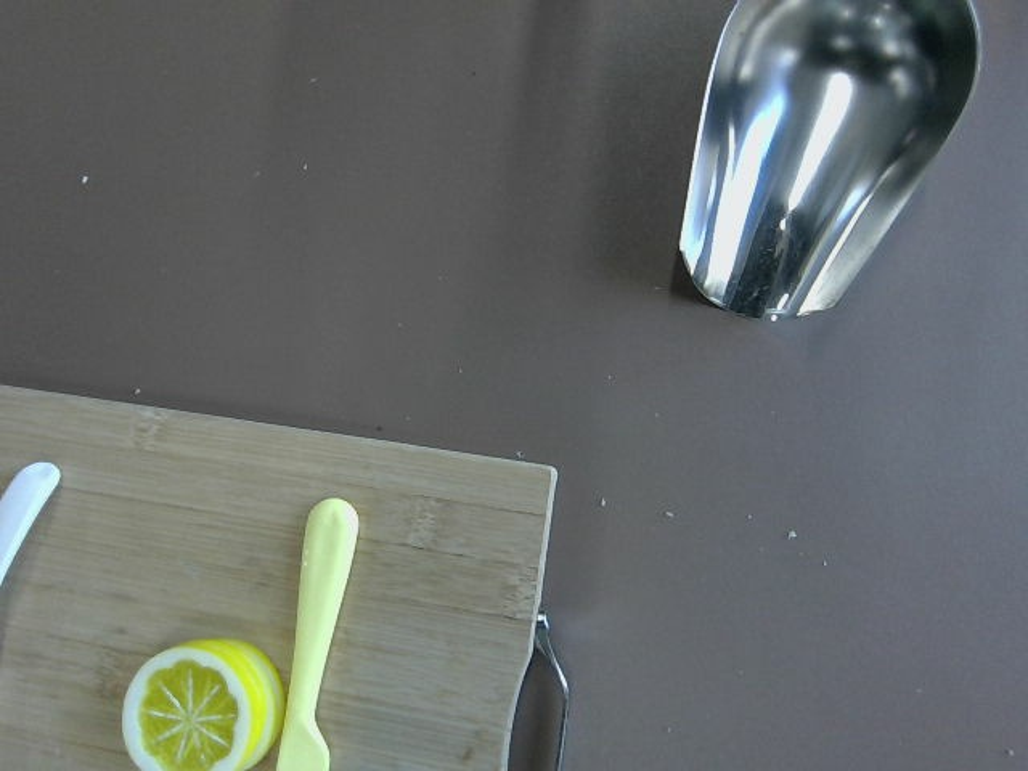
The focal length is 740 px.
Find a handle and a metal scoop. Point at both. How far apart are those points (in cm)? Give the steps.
Handle: pixel (330, 538), depth ≈ 31.7 cm
Metal scoop: pixel (837, 97), depth ≈ 30.7 cm
Difference across the image ≈ 28.2 cm
Depth difference = 31.7 − 30.7 = 1.0 cm
Distance = √(difference across the image² + depth difference²) = √(28.2² + 1.0²) = 28.2 cm
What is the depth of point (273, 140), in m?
0.359
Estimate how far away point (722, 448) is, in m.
0.326
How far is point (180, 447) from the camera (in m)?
0.337
